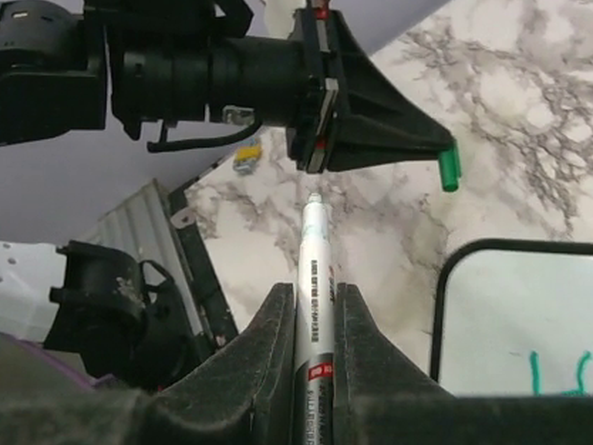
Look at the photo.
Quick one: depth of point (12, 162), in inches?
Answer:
roughly 27.2 in
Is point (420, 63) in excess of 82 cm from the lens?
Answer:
nope
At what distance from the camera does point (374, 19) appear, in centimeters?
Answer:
roughly 73.1 cm
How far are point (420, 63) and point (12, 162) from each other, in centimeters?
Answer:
roughly 49.9 cm
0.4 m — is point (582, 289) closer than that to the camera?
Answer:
yep
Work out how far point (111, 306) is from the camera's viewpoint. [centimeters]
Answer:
roughly 44.7 cm
